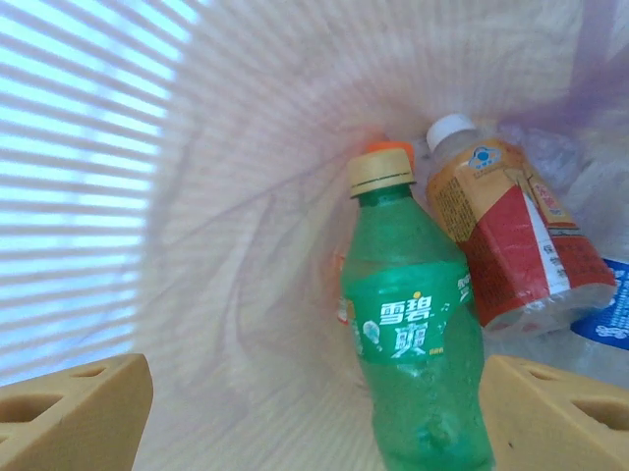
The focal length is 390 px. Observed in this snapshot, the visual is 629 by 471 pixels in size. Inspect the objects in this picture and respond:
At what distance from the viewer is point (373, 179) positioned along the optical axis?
0.178 metres

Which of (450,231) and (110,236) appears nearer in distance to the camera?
(110,236)

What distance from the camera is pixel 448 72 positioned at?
0.183 m

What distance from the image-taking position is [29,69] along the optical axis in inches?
3.09

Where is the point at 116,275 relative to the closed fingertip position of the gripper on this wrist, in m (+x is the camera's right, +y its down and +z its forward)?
(-0.057, -0.022, 0.016)

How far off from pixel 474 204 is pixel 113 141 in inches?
6.48

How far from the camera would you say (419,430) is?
0.572 ft

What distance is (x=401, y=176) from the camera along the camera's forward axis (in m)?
0.176

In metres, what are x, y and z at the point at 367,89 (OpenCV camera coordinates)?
(0.027, -0.072, 0.192)

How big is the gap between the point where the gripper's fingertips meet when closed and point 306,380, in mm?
136

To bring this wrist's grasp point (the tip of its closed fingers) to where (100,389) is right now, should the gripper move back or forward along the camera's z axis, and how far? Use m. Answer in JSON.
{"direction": "back", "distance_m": 0.019}

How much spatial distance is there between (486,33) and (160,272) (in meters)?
0.150

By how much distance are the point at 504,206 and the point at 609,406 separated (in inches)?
5.10

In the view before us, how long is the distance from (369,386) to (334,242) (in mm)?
88

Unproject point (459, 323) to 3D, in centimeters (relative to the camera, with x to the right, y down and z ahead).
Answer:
(6.3, 3.9, 16.6)

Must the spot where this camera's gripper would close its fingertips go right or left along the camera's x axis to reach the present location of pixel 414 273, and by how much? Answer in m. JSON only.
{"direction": "right", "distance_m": 0.042}

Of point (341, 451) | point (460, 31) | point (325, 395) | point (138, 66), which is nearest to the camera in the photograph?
point (138, 66)

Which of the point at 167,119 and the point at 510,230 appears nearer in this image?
the point at 167,119

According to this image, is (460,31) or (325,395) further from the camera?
(325,395)

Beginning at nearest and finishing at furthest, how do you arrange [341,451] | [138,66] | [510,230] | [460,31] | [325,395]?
[138,66] → [460,31] → [510,230] → [341,451] → [325,395]

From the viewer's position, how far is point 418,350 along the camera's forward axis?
162 mm

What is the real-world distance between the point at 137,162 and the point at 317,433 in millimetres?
169

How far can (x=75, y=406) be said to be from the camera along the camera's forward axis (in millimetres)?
67

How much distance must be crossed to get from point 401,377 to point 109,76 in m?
0.155

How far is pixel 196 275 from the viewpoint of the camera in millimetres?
142

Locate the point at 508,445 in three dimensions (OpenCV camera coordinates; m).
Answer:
(0.042, 0.045, 0.081)

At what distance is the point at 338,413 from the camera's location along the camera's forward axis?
22.8 cm
